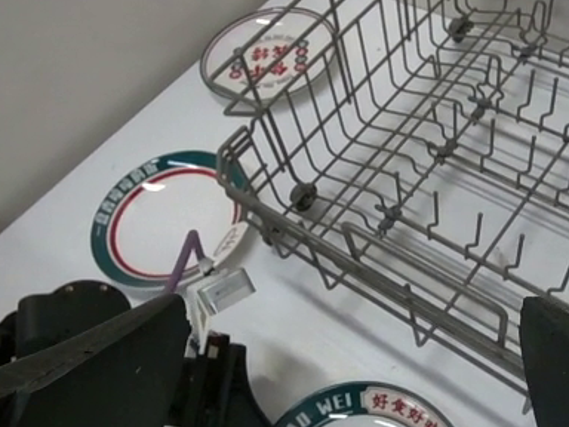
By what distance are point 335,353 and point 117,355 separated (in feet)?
1.580

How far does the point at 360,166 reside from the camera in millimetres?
653

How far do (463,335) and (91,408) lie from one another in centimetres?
35.4

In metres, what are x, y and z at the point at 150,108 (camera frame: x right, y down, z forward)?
(-0.185, -0.146, 0.862)

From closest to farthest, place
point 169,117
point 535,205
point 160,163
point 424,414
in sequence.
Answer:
1. point 424,414
2. point 535,205
3. point 160,163
4. point 169,117

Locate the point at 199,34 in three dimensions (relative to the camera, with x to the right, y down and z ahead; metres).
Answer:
(-0.125, -0.269, 0.914)

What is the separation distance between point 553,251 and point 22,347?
0.471 meters

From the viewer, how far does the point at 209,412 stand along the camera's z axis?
0.453 meters

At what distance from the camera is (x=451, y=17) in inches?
30.86

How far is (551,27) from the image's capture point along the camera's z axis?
0.697 m

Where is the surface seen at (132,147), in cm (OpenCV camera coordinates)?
(-20.1, -8.8, 82.4)

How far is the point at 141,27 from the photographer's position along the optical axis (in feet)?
2.752

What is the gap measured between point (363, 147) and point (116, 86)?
37.1 centimetres

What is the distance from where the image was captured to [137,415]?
0.406 ft

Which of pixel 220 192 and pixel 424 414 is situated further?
pixel 220 192

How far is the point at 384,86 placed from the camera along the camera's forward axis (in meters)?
0.766

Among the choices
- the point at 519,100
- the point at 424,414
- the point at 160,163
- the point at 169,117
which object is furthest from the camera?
the point at 169,117

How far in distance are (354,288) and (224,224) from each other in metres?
0.180

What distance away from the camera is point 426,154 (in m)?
0.666

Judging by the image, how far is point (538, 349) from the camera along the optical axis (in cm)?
12.4

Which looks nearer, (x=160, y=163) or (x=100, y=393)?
(x=100, y=393)

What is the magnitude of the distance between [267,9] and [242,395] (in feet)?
2.045

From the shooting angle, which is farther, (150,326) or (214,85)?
(214,85)
